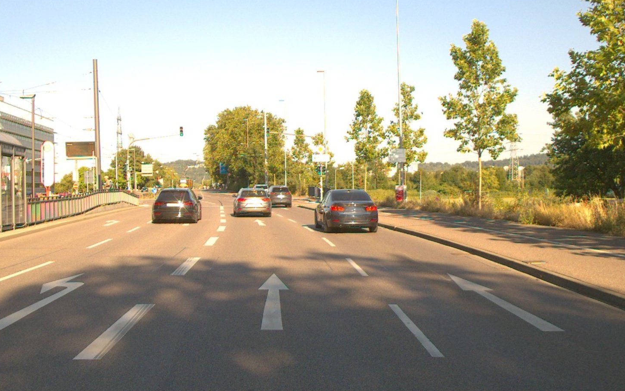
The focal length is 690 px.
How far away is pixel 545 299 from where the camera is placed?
978 cm

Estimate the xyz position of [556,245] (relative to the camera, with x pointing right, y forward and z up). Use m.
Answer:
(5.39, 15.58, -1.05)

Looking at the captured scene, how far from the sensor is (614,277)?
35.0 feet

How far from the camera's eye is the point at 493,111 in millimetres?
30452

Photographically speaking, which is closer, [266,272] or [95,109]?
[266,272]

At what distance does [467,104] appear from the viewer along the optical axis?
32.1 m

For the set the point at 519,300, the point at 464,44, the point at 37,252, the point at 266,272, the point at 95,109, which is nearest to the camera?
the point at 519,300

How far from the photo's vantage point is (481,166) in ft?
103

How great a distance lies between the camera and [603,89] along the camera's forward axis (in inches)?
689

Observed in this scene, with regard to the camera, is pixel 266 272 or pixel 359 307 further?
pixel 266 272

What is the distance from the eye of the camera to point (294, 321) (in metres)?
8.03

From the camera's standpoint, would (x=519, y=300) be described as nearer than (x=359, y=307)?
No

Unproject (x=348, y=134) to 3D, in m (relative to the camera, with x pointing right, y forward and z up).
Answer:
(2.94, 56.44, 4.73)

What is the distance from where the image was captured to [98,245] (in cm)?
1796

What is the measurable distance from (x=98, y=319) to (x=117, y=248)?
9.41 metres

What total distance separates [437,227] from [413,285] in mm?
11992

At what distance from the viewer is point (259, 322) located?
7.95 meters

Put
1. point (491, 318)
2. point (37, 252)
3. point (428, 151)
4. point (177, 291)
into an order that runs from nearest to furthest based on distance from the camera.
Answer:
1. point (491, 318)
2. point (177, 291)
3. point (37, 252)
4. point (428, 151)

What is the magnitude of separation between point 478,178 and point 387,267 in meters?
19.3

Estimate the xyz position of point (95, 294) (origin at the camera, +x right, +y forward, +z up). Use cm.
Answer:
(-312, 992, -136)

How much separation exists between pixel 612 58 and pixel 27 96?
19.8 meters

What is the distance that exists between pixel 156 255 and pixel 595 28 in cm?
1250

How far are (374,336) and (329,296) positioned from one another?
263 centimetres
